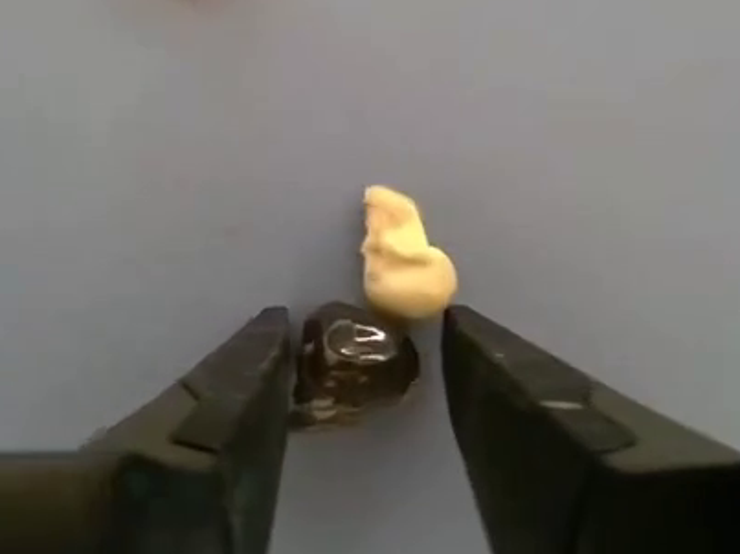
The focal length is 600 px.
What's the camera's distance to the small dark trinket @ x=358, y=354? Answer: About 9.8 cm from the camera.
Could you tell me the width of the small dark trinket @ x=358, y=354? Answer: 2.0 cm wide.
